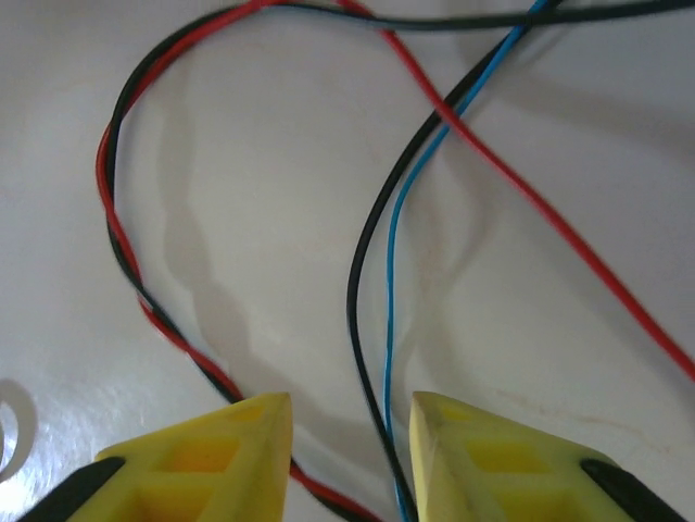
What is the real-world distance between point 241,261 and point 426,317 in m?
0.07

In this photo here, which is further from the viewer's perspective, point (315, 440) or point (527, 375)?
point (315, 440)

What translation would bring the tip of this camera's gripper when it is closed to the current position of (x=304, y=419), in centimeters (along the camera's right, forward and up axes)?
(-1.5, 5.0, -2.0)

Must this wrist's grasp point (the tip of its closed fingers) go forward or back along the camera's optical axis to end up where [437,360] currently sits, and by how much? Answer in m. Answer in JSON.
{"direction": "forward", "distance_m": 0.033}

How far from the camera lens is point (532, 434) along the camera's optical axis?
72mm

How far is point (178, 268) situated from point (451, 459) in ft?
0.41

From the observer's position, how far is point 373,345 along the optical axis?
13.4 cm

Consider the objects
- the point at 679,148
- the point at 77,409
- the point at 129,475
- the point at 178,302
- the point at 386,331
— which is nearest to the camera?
the point at 129,475

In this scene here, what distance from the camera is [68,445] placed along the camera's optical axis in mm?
186

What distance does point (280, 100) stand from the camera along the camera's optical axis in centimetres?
13.7

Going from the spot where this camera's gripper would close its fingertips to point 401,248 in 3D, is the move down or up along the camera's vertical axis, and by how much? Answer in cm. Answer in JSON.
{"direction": "up", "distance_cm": 3.7}

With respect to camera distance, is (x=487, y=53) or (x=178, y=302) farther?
(x=178, y=302)

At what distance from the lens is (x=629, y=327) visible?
109 millimetres

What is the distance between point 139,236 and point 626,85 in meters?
0.16

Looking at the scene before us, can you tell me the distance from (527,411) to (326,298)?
6.8 cm

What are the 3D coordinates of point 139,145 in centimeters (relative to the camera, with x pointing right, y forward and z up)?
(-7.7, 15.8, 4.3)

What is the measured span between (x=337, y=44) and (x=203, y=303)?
0.323 ft

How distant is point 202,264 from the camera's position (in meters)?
0.15

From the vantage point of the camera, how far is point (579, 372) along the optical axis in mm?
114

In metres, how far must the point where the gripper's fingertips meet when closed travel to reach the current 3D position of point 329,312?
0.05

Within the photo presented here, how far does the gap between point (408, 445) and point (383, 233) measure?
0.07 metres

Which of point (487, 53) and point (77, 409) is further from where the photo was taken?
point (77, 409)

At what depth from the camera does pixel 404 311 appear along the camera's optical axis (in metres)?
0.13

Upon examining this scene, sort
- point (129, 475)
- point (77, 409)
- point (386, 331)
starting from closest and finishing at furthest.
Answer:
point (129, 475) → point (386, 331) → point (77, 409)

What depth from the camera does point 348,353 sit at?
13.7 cm

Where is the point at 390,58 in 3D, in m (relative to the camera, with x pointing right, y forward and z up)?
(0.013, 0.124, 0.059)

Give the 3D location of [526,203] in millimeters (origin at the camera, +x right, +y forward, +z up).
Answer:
(49, 115, 15)
